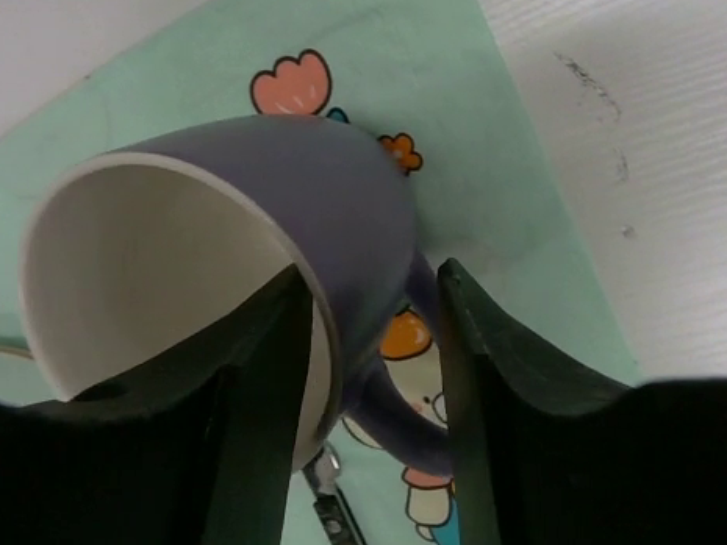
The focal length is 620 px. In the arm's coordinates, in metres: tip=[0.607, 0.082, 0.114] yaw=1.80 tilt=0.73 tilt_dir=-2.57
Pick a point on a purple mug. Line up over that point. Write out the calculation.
Purple mug: pixel (164, 228)
Where the gripper would land: (373, 273)
Error right in the image ≈ -0.069 m
Error up in the image ≈ 0.004 m
Image right, in the arm's axes = (cos(yaw), sin(yaw)) = (cos(1.80), sin(1.80)) = (-0.227, 0.974)
Image up, in the arm's axes = (-sin(yaw), cos(yaw)) = (-0.974, -0.227)
Move = error right * image right + error up * image up = -0.069 * (-0.227, 0.974) + 0.004 * (-0.974, -0.227) = (0.012, -0.068) m
New position = tip + move = (0.607, 0.082) + (0.012, -0.068) = (0.619, 0.014) m
Length of the move = sqrt(0.012^2 + (-0.068)^2) = 0.069 m
Lined up to begin with (within 0.02 m)? 0.069 >= 0.02, so no
